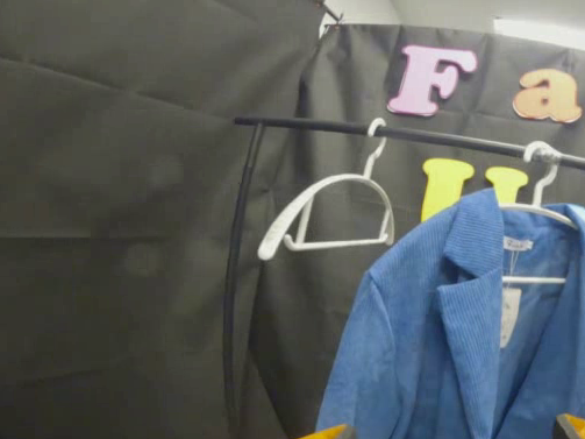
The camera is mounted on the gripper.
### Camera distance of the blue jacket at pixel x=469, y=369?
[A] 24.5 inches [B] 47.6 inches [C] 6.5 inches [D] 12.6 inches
[D] 12.6 inches

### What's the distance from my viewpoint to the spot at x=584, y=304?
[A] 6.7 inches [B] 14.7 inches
[B] 14.7 inches

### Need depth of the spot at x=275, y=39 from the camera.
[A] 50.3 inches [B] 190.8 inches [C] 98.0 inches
[A] 50.3 inches

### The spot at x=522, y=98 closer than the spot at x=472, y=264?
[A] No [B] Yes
[A] No

